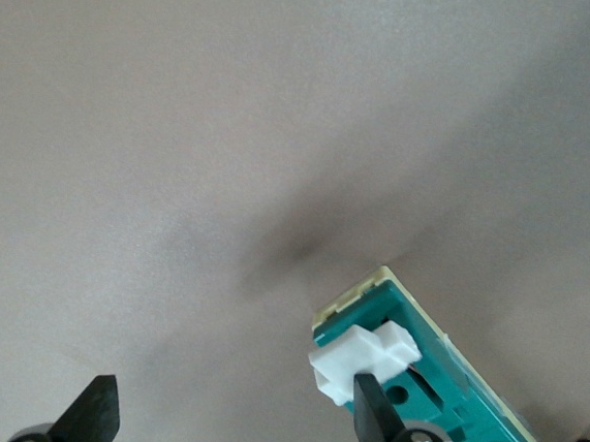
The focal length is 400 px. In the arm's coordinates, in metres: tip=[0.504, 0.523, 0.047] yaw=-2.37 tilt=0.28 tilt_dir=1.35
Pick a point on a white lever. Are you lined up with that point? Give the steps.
White lever: pixel (358, 362)
Going straight down, the gripper lands at: (261, 324)
Error right in the image ≈ 0.049 m
Error up in the image ≈ 0.014 m (measured in the arm's xy plane; from this camera angle, the point appears below the landing spot)
Image right, in the arm's axes = (cos(yaw), sin(yaw)) = (cos(-2.37), sin(-2.37)) = (-0.717, -0.697)
Image up, in the arm's axes = (-sin(yaw), cos(yaw)) = (0.697, -0.717)
Move = error right * image right + error up * image up = 0.049 * (-0.717, -0.697) + 0.014 * (0.697, -0.717) = (-0.025, -0.044) m
New position = tip + move = (0.504, 0.523) + (-0.025, -0.044) = (0.479, 0.479) m
Distance to move = sqrt((-0.025)^2 + (-0.044)^2) = 0.051 m
Lined up (within 0.02 m)? 0.051 >= 0.02, so no
